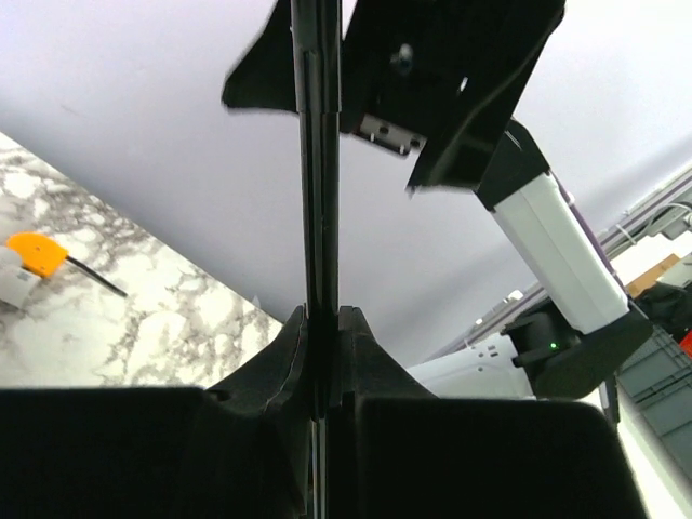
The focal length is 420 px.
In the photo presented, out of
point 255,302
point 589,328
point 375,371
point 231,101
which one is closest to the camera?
point 375,371

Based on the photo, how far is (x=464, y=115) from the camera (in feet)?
0.605

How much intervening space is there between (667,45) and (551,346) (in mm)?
474

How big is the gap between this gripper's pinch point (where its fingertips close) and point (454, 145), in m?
0.102

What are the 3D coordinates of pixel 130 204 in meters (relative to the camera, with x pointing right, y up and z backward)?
(-0.361, 0.099, -0.695)

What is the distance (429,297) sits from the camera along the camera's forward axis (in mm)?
802

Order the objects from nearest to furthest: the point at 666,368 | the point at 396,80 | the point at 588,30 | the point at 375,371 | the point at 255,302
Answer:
the point at 375,371 < the point at 396,80 < the point at 588,30 < the point at 255,302 < the point at 666,368

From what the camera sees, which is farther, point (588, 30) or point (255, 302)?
point (255, 302)

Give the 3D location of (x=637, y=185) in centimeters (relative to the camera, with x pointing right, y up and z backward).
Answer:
(46.5, 12.8, -67.5)

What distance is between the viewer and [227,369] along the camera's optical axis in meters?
0.608

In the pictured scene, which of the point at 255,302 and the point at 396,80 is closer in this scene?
the point at 396,80

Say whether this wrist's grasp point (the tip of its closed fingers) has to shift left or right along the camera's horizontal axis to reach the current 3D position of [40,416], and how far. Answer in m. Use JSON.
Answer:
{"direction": "left", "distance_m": 0.018}

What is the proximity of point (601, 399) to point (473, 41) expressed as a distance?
61.5 centimetres

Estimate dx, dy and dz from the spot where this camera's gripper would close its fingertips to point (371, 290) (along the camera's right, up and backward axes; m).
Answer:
(0.049, -0.029, -0.644)

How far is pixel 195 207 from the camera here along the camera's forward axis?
70.1 centimetres

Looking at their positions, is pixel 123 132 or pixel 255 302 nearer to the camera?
pixel 123 132

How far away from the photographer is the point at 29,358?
16.97 inches

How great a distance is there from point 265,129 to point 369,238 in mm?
247

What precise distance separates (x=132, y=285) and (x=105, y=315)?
0.227 feet

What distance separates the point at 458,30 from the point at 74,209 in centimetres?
59.7

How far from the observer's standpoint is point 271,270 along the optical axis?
0.767m

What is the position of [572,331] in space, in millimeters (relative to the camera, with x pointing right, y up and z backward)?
(209, -62, -393)

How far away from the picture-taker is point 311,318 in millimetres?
121

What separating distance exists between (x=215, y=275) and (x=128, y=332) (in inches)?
9.79

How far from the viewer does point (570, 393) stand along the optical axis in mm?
400

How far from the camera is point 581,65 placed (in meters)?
0.580

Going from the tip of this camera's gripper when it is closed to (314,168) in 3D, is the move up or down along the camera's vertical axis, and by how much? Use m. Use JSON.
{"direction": "up", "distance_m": 0.041}
